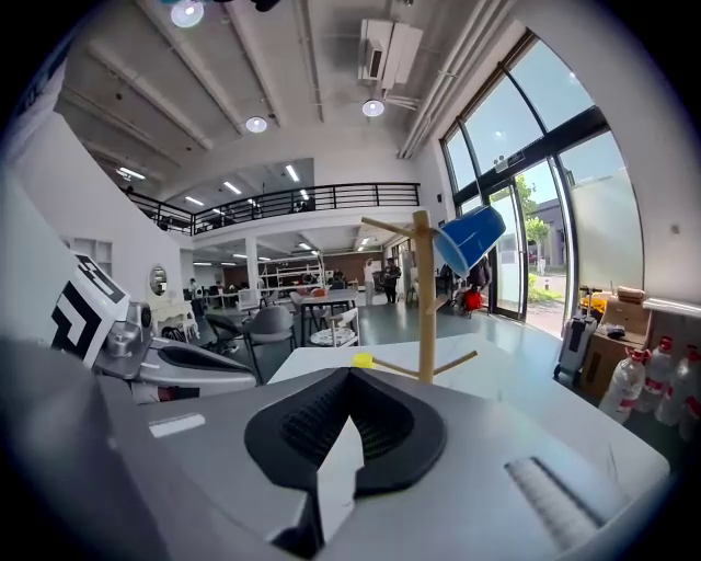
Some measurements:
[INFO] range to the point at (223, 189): 5382 mm.
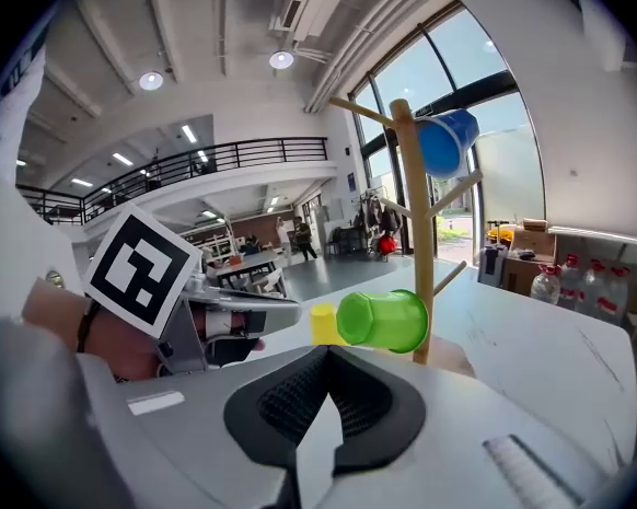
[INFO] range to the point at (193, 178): 3471 mm.
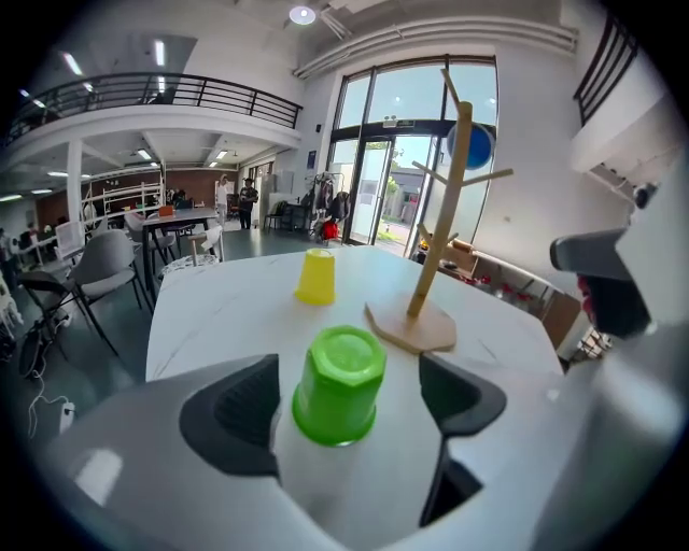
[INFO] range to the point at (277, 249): 2979 mm.
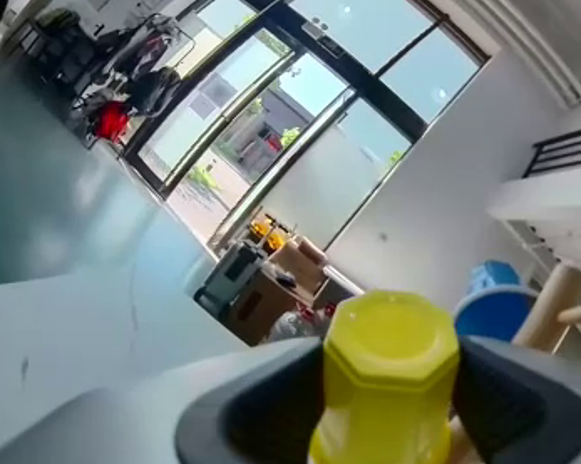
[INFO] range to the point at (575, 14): 1320 mm.
